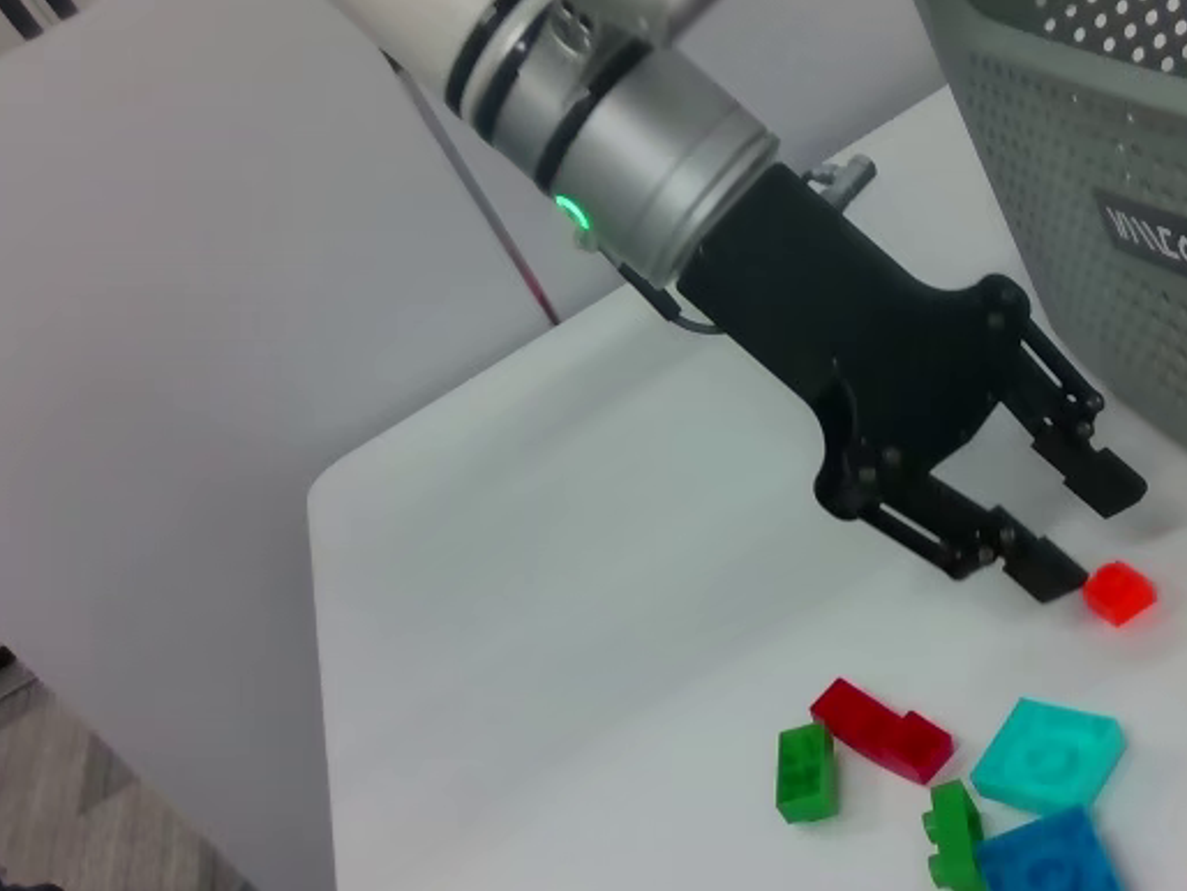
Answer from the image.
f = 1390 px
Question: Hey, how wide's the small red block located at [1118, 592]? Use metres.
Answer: It measures about 0.019 m.

